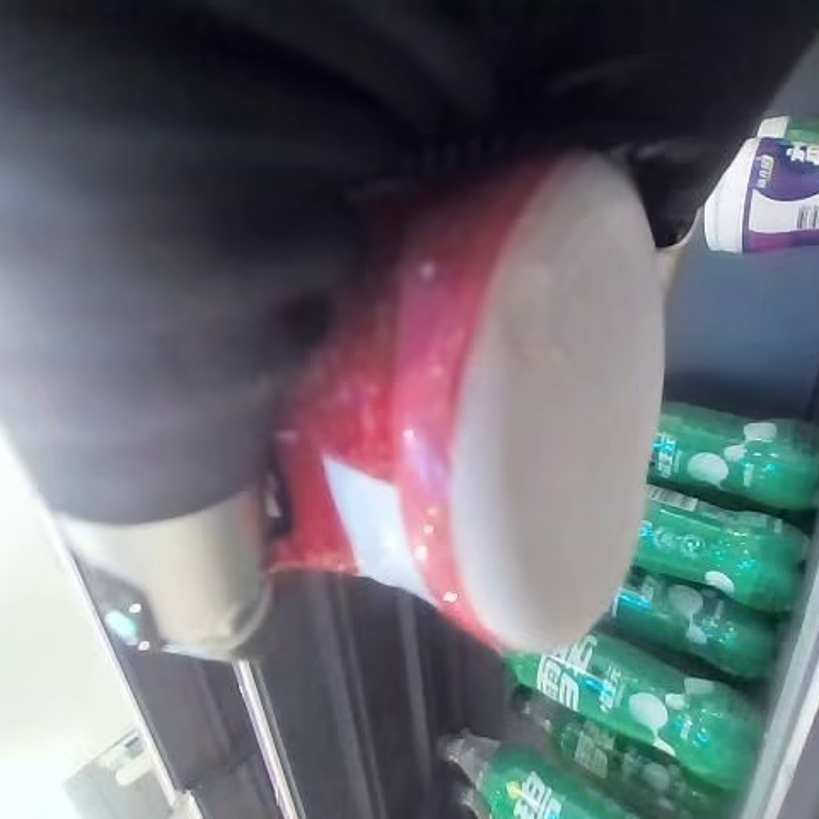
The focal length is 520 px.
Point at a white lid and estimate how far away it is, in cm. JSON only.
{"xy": [722, 220], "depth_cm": 28.5}
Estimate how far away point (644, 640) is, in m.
0.36
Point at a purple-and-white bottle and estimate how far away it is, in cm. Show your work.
Position in the image: (787, 195)
Edge pixels: (809, 144), (809, 244)
Size in pixels = 244 - 144 = 100 px
Real size ≈ 4.8 cm
Distance from the camera = focal length × real size / size in pixels = 520 × 4.8 / 100 = 25.0 cm
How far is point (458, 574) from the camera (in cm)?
6.8
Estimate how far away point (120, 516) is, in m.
0.06
